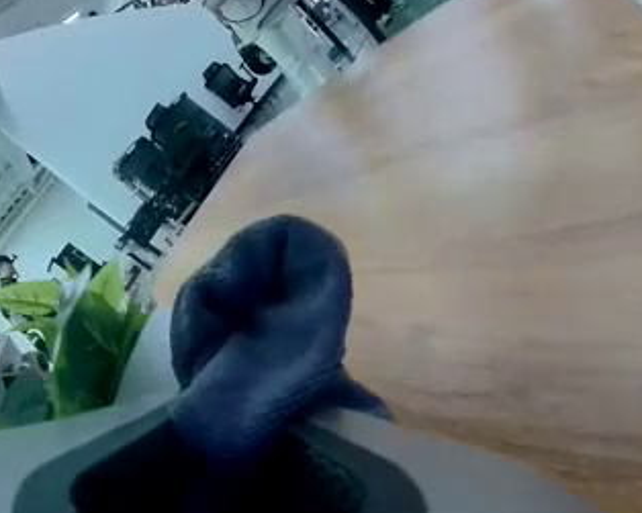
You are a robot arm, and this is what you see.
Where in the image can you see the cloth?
<250, 342>

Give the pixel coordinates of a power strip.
I don't see any power strip in this image.

